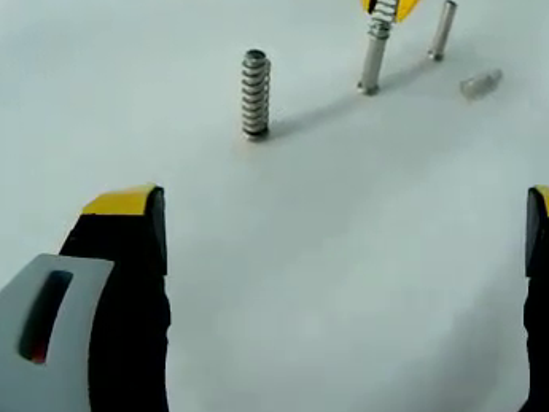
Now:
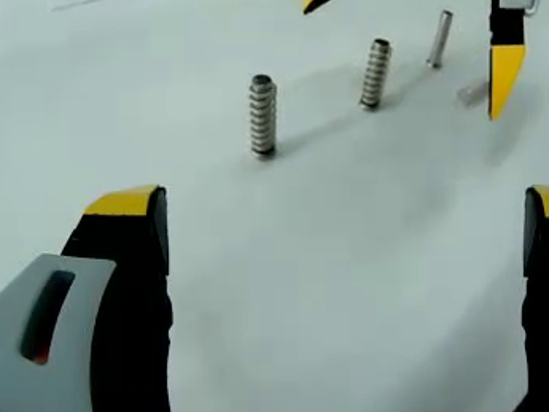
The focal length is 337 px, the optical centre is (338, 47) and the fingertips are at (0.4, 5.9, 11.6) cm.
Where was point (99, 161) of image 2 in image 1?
[91, 144]
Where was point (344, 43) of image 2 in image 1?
[346, 31]
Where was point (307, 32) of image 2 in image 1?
[309, 18]
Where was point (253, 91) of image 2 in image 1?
[246, 66]
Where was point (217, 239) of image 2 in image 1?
[209, 226]
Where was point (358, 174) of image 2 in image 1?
[355, 161]
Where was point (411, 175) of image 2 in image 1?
[409, 165]
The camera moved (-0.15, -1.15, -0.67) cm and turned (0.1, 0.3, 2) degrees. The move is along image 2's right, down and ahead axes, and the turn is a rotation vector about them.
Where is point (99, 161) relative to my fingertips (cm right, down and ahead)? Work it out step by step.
In image 1: (91, 144)
Lens distortion: too large to triangulate
Depth ≈ 17.4 cm
Right of the camera ≈ -16.0 cm
Down from the camera ≈ 7.7 cm
From the fingertips = (right, down, depth) − fingertips = (-16.0, 7.7, 17.4) − (0.4, 5.9, 11.6) = (-16.4, 1.8, 5.8) cm
If I closed now, would that point be between the fingertips? no
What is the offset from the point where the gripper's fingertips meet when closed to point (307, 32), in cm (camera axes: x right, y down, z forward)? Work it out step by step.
In image 1: (309, 18)
Lens distortion: too large to triangulate
Depth ≈ 36.8 cm
Right of the camera = (x − centre x) × depth ÷ focal length = (307 − 338) × 36.8 ÷ 337 = -3.4 cm
Down from the camera = (y − centre y) × depth ÷ focal length = (32 − 47) × 36.8 ÷ 337 = -1.6 cm
From the fingertips = (right, down, depth) − fingertips = (-3.4, -1.6, 36.8) − (0.4, 5.9, 11.6) = (-3.8, -7.5, 25.2) cm
If I closed now, would that point be between the fingertips? no
